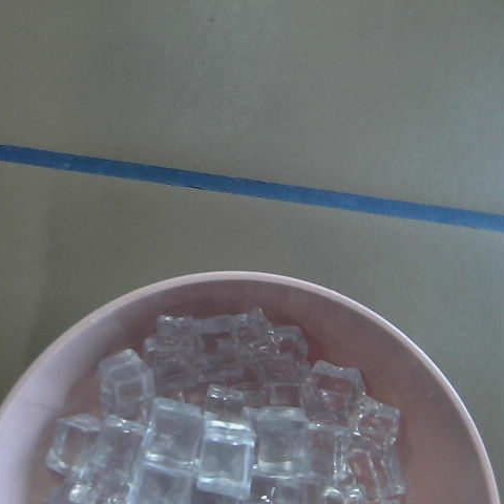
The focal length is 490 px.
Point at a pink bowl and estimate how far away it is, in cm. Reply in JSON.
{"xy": [443, 454], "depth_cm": 20.4}
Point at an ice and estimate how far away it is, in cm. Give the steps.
Position in the image: (226, 456)
Edges: (201, 452), (252, 459)
Apparent size = √((252 − 201)² + (459 − 452)²) = 51 px
True size ≈ 2.3 cm
Distance = focal length × true size / apparent size = 490 × 2.3 / 51 = 22.1 cm
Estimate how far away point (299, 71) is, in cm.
30.0
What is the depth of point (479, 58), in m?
0.305
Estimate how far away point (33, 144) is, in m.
0.289
